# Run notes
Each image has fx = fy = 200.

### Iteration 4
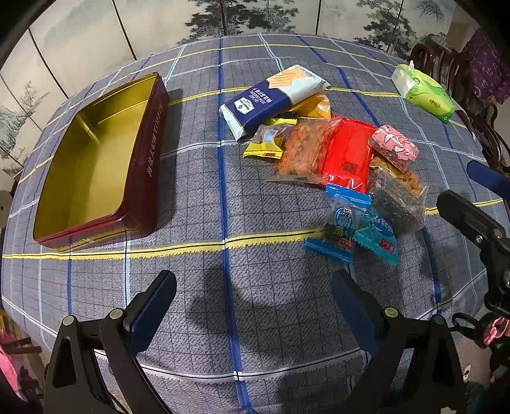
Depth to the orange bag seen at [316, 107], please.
approximately 19.9 centimetres
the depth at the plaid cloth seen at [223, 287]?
approximately 14.4 centimetres
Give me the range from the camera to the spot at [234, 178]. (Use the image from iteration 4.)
approximately 18.0 centimetres

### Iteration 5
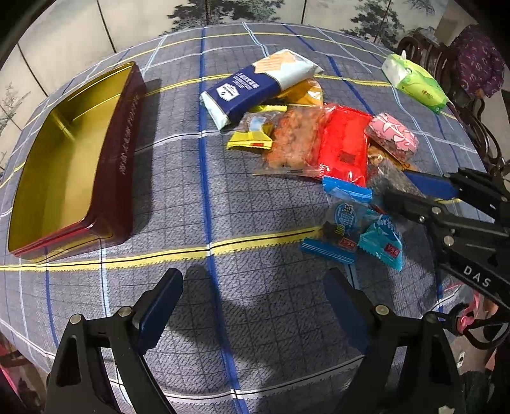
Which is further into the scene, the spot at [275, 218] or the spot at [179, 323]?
the spot at [275, 218]
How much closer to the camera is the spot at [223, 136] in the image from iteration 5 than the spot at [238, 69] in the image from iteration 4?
9.7 centimetres
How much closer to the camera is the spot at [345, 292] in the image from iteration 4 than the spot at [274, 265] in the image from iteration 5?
4.5 centimetres
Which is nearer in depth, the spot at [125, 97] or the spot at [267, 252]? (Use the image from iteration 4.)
the spot at [267, 252]
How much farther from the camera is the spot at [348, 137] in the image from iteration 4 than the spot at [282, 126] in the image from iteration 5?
2.6 centimetres
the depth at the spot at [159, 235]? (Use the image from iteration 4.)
approximately 16.4 centimetres
